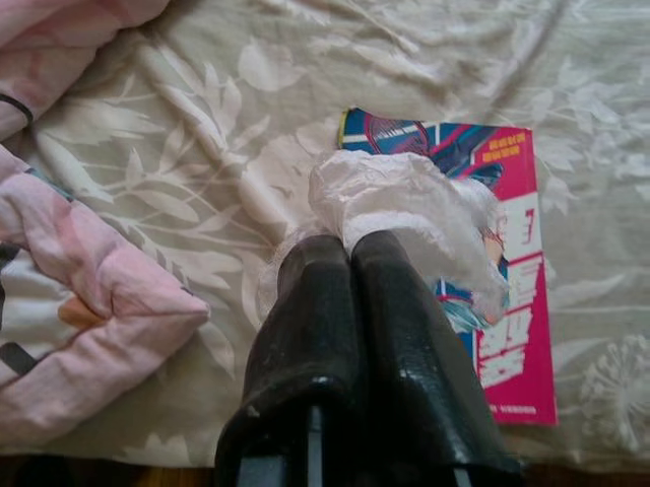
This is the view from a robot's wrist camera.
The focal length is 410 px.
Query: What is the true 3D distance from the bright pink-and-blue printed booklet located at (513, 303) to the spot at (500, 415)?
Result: Approximately 7.2 centimetres.
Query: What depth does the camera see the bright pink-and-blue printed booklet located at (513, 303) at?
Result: Approximately 27.5 centimetres.
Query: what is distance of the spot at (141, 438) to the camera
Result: Approximately 26.8 centimetres.
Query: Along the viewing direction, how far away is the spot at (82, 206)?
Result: Approximately 25.5 centimetres.
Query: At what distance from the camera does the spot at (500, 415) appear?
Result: Approximately 25.7 centimetres.
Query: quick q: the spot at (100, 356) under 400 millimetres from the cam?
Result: Yes.
